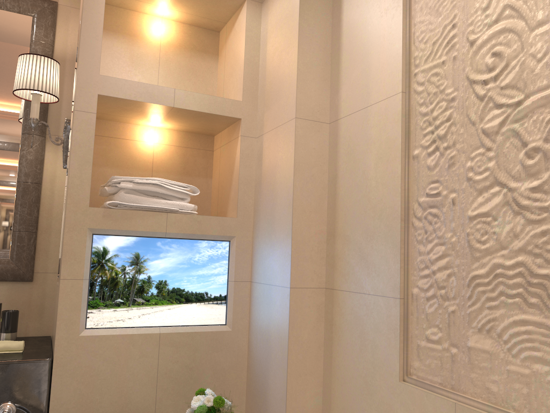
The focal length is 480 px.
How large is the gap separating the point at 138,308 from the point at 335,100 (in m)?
1.12

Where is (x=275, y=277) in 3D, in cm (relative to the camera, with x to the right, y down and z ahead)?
(0, 28, 186)

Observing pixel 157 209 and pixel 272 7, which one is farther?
pixel 272 7

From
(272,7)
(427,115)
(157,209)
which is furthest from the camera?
(272,7)

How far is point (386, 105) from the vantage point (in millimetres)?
1560

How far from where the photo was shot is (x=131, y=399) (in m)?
1.83

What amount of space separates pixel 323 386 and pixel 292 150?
89 cm

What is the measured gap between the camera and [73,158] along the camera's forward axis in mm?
1806

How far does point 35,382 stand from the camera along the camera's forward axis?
1.69m

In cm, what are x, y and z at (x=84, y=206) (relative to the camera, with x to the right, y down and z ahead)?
(-72, 0, 181)

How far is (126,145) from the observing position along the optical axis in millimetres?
2262

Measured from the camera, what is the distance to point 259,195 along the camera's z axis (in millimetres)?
2068

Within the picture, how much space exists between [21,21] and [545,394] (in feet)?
8.05

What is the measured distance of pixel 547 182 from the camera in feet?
3.48

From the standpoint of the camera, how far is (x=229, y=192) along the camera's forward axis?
219 cm

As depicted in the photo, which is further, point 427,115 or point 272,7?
point 272,7

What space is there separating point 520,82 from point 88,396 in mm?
1738

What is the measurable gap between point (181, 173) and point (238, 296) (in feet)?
2.31

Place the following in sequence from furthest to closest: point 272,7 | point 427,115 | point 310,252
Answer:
point 272,7 > point 310,252 > point 427,115

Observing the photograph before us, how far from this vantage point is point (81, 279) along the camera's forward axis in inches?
70.2

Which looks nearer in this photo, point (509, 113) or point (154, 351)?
point (509, 113)

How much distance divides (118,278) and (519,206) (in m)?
1.43

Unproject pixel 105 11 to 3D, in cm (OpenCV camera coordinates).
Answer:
(-81, -93, 227)
